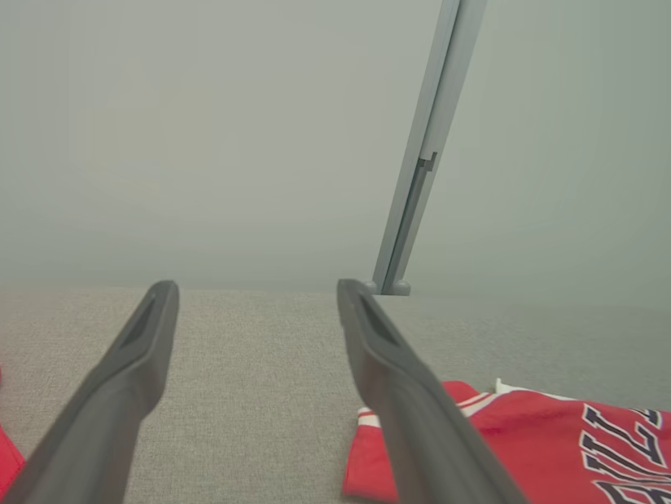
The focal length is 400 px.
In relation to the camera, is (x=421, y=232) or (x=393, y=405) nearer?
(x=393, y=405)

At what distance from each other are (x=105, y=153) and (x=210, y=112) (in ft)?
0.578

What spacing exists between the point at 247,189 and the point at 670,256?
0.958 meters

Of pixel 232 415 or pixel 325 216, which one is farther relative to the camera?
pixel 325 216

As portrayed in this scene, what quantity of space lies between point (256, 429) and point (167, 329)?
21.3cm

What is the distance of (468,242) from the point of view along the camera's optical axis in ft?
2.797

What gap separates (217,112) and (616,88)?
2.308ft

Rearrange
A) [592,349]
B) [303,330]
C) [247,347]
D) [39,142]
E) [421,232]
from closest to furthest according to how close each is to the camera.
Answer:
[247,347] → [303,330] → [592,349] → [39,142] → [421,232]

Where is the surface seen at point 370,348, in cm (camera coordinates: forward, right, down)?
(8.3, 0.7, 2.0)

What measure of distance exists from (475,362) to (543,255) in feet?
1.965

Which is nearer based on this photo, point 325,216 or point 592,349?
point 592,349

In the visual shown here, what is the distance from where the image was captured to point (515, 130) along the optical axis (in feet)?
2.537

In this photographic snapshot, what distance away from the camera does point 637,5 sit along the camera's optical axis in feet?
2.404

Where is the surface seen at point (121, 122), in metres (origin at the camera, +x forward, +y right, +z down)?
(0.566, -0.322, -0.198)

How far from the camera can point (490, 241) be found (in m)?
0.865

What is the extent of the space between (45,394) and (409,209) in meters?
0.664

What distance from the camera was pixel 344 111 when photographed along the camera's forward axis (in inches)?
26.28

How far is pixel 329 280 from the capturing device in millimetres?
794

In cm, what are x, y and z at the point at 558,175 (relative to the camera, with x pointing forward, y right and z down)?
(83.6, 41.6, -14.4)

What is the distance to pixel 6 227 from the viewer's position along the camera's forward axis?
1.849 feet

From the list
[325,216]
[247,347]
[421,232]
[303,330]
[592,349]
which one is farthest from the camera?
[421,232]

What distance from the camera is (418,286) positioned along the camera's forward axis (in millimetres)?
873

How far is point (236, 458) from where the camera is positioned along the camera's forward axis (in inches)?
9.63
